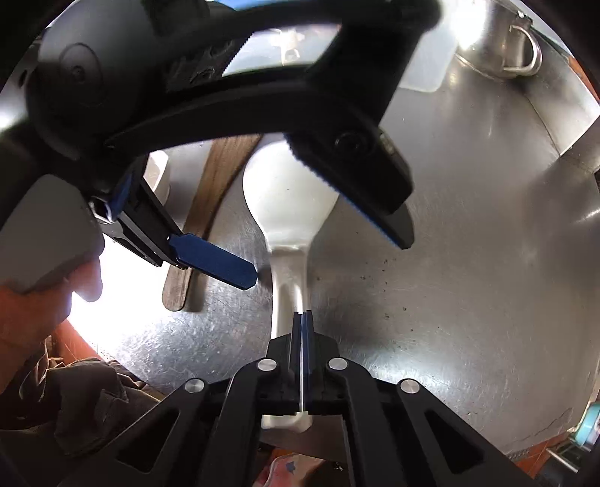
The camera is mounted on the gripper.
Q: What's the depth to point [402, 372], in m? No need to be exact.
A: Around 0.18 m.
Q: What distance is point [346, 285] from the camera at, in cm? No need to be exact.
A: Around 21 cm.
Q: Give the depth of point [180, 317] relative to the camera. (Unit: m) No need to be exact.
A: Around 0.24 m.
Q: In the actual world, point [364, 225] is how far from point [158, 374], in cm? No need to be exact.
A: Around 32 cm.
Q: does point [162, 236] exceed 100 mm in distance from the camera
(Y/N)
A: Y.
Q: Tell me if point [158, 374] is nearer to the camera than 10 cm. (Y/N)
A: N.
